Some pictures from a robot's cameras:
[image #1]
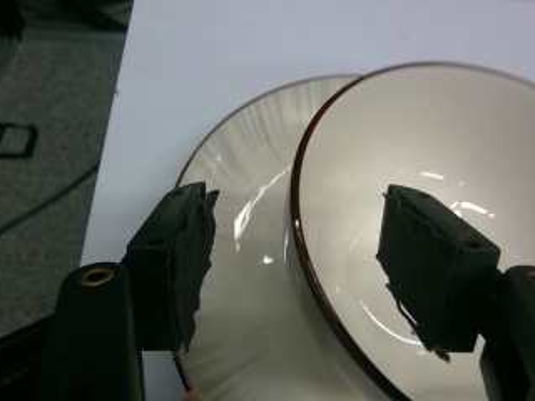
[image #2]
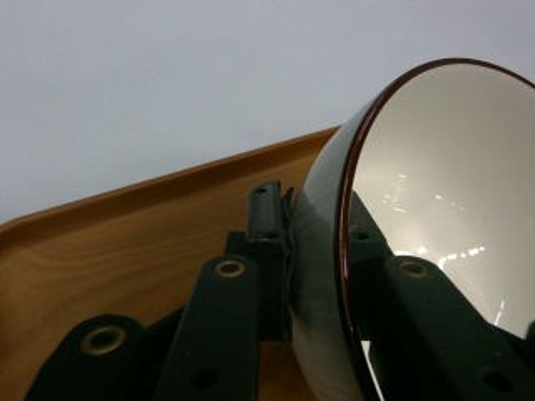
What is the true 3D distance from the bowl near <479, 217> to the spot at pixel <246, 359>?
About 0.116 metres.
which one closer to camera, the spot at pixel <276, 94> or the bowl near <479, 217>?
The bowl near <479, 217>.
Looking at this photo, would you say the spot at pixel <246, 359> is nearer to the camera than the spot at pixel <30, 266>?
Yes.
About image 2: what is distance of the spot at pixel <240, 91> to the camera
About 0.216 metres.
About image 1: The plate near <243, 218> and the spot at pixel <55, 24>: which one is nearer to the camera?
The plate near <243, 218>.
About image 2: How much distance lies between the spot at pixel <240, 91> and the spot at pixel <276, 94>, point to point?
About 0.023 metres.
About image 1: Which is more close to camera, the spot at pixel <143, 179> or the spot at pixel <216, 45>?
The spot at pixel <143, 179>.
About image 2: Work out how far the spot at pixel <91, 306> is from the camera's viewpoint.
About 0.138 metres.
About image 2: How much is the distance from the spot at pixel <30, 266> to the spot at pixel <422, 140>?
About 0.149 metres.
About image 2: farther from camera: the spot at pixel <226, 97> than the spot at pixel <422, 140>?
Yes.
